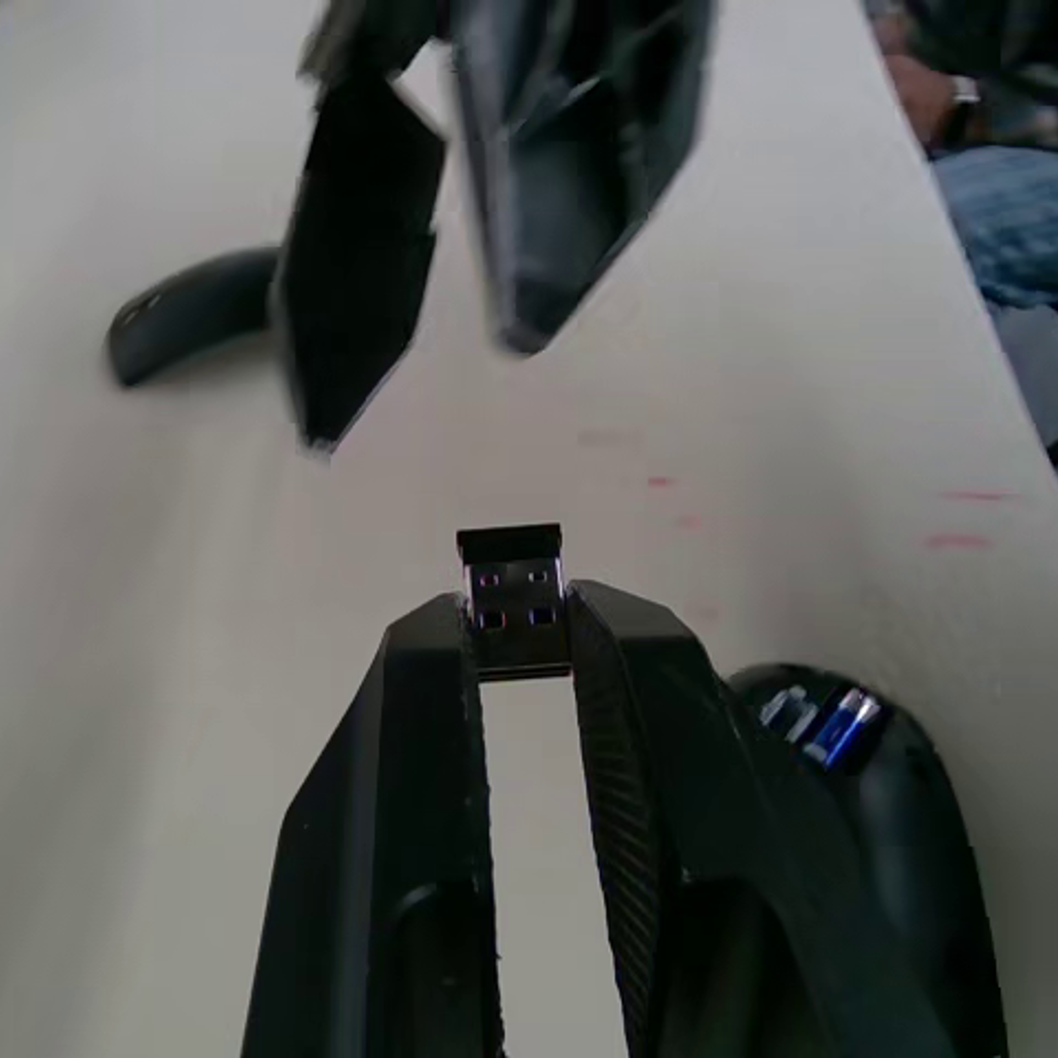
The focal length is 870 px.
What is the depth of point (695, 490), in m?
0.30
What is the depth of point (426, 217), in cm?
17.5
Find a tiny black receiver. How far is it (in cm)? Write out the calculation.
Position in the image: (510, 569)
Edges: (508, 526), (518, 676)
Size in pixels = √((518 - 508)² + (676 - 526)²) = 150 px
Real size ≈ 1.8 cm
Depth = focal length · real size / size in pixels = 870 · 1.8 / 150 = 10.4 cm
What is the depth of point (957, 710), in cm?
24.7
